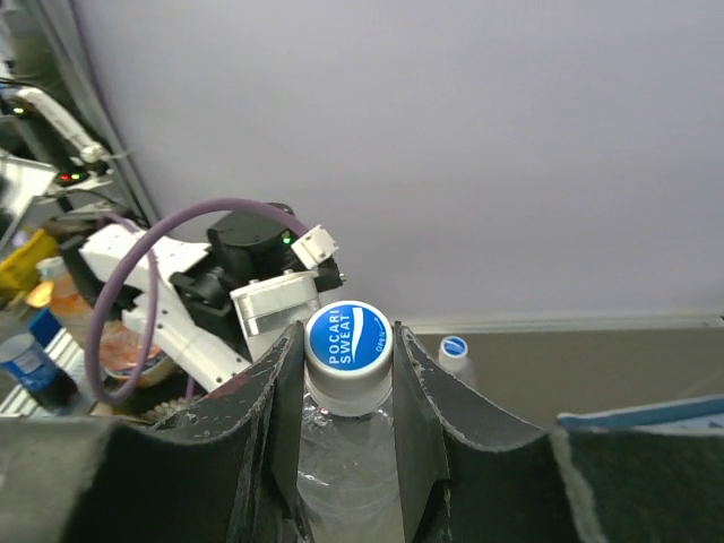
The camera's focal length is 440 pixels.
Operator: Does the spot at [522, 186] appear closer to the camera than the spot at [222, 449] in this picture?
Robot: No.
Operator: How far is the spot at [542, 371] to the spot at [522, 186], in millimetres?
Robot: They're about 296 mm apart.
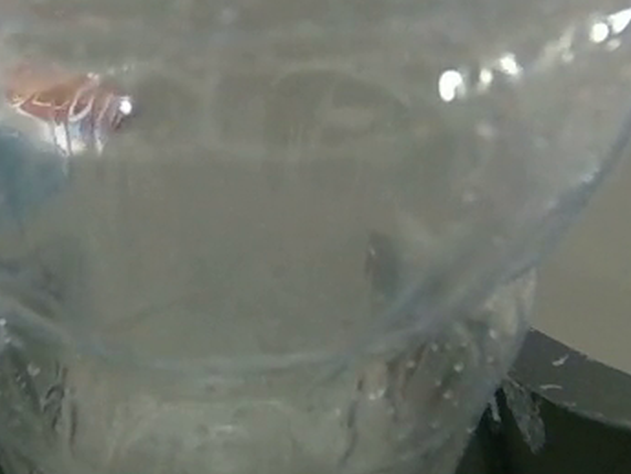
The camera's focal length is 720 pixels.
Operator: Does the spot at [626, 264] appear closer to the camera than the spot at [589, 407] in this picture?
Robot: No.
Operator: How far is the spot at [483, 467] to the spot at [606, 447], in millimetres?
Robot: They're about 25 mm apart.
